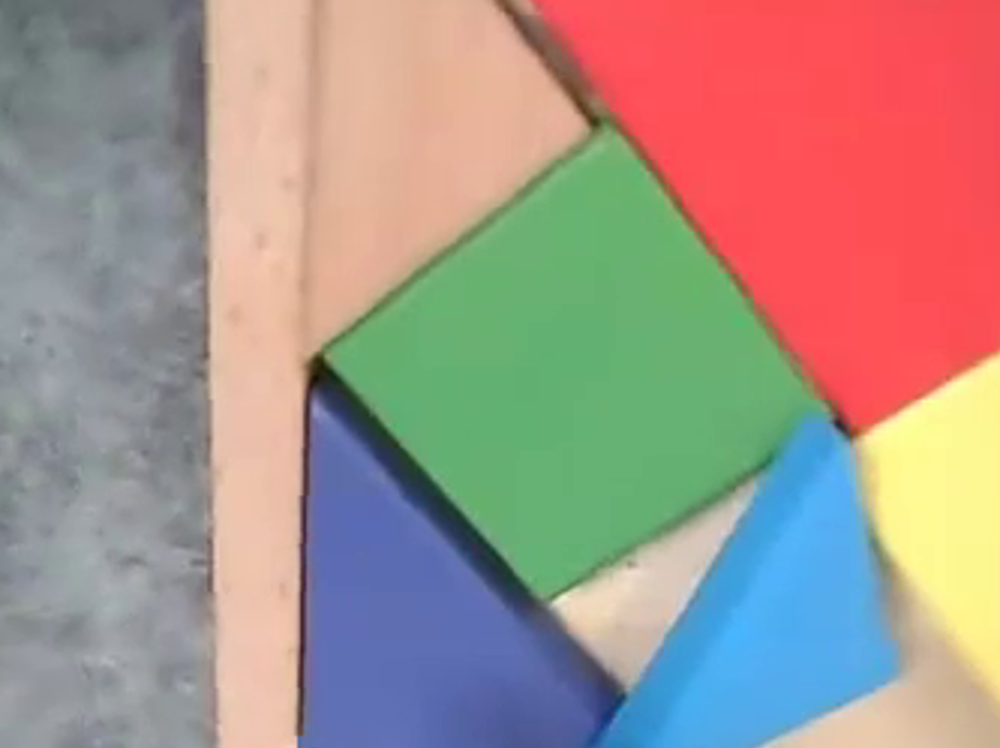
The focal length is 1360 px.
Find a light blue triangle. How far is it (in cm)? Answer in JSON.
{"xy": [764, 626], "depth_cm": 14.6}
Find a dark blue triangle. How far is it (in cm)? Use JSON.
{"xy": [418, 653], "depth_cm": 15.7}
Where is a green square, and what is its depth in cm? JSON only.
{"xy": [569, 367], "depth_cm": 13.7}
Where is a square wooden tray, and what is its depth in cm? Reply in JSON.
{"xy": [259, 322], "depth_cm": 13.8}
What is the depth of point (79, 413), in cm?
15.5
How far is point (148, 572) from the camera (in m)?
0.164
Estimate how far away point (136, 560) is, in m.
0.163
